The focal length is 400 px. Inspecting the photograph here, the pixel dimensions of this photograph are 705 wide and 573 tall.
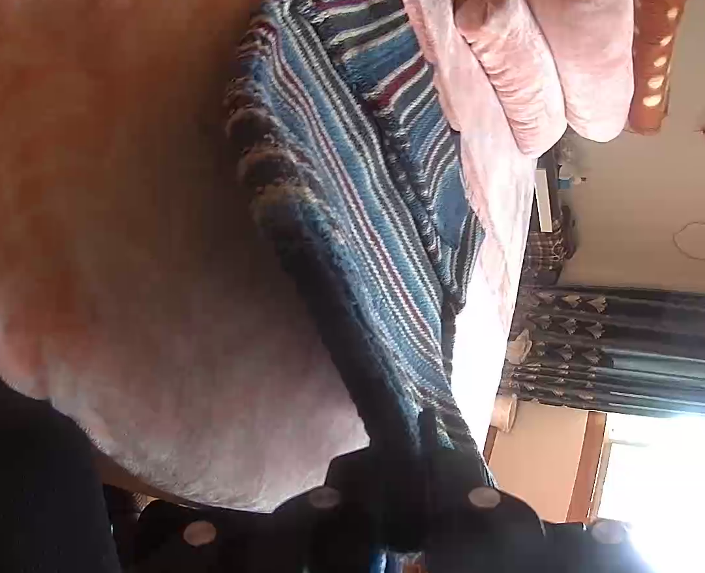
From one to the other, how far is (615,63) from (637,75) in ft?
0.416

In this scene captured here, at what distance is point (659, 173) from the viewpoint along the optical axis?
5.859 ft

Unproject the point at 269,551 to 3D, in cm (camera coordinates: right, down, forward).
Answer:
(-1.7, 4.8, 6.2)

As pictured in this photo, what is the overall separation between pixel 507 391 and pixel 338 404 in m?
2.372

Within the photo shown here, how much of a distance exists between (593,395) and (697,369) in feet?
2.718

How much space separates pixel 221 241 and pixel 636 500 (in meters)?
2.905

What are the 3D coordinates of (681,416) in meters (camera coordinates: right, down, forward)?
(2.155, 0.818, 1.878)

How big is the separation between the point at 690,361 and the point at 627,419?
0.624 m

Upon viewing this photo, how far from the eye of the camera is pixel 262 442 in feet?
0.944

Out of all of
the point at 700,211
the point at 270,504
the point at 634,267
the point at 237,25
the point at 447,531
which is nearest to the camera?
the point at 447,531

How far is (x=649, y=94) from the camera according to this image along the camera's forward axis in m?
0.657

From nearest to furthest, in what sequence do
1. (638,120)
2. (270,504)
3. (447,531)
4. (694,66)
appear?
(447,531) → (270,504) → (638,120) → (694,66)

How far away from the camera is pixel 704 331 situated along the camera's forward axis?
2013mm

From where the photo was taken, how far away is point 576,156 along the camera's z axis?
1994 millimetres

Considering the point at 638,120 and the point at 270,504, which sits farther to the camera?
the point at 638,120

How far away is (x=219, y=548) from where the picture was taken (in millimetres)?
61

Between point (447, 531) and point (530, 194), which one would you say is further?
point (530, 194)

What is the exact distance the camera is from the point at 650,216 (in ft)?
6.762

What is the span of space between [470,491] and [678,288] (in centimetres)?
342.3

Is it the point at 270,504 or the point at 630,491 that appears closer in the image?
the point at 270,504

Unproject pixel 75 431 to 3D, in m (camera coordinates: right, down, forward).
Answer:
(-0.148, 0.069, 0.163)

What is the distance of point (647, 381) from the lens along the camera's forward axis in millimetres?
2069

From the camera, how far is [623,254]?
2437 millimetres
